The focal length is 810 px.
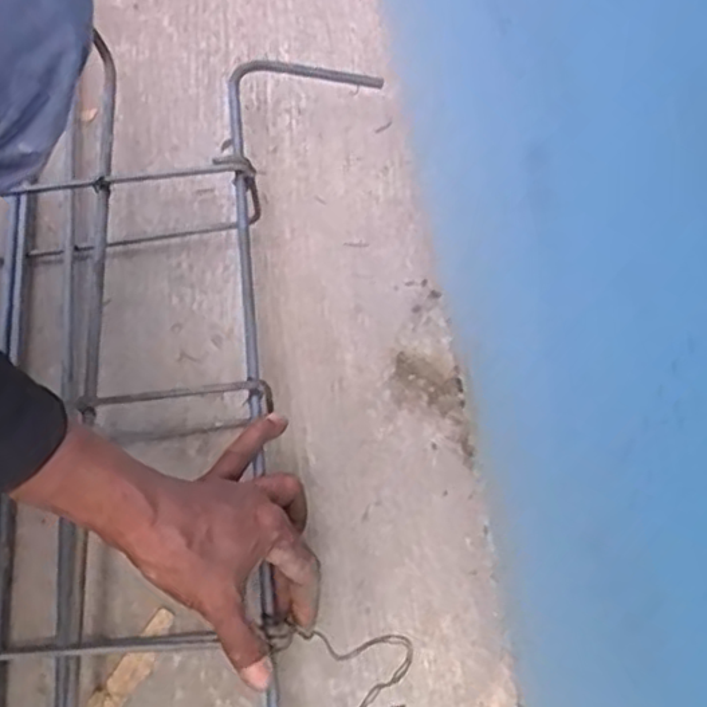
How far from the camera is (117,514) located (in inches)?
16.02

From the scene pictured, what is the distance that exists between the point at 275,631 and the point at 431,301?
29.0cm

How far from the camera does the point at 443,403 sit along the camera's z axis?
603 millimetres

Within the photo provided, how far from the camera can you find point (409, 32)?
0.724m

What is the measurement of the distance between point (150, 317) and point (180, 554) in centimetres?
27.4

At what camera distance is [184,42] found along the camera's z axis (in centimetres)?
77.8

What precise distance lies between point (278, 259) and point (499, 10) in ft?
0.870

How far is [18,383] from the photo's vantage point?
396mm

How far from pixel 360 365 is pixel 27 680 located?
327mm

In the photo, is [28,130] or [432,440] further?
[432,440]

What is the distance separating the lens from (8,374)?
0.395 m

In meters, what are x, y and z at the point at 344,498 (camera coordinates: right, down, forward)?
(-0.007, 0.106, 0.583)

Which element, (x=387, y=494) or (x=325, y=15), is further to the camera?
(x=325, y=15)

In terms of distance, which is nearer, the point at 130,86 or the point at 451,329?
the point at 451,329

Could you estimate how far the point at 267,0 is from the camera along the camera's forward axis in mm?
813

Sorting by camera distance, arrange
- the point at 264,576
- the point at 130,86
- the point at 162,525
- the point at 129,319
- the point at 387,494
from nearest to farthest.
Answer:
the point at 162,525
the point at 264,576
the point at 387,494
the point at 129,319
the point at 130,86

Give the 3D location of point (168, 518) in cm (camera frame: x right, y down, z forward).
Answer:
(-10.0, 8.9, 42.5)

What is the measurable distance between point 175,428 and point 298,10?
44.9cm

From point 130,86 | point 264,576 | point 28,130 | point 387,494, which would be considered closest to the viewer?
point 28,130

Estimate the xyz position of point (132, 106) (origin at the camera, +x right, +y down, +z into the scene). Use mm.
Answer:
(-203, -225, 734)

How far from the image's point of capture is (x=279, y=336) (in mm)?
636

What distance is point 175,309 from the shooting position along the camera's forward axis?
2.142ft

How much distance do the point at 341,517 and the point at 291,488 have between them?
7.3cm
